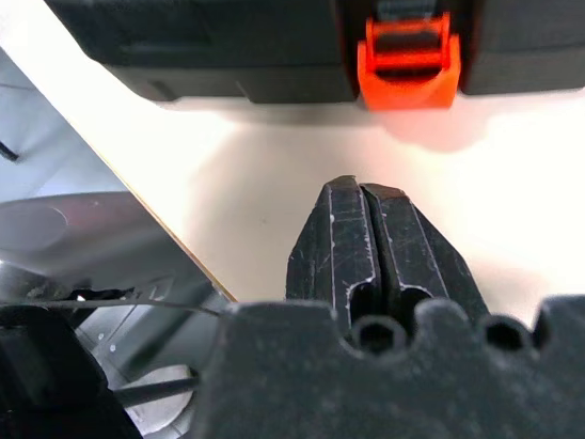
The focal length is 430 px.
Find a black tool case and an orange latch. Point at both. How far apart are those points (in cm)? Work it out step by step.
Black tool case: pixel (253, 12), depth ~ 11.5 cm
Orange latch: pixel (400, 78), depth ~ 12.7 cm
Offset across the image ~ 4.4 cm
Depth offset = 12.7 - 11.5 = 1.2 cm
Distance = sqrt(offset across the image**2 + depth offset**2) = sqrt(4.4**2 + 1.2**2) = 4.6 cm
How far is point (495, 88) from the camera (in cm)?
13.7
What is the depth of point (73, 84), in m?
0.200
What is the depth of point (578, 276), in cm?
12.2
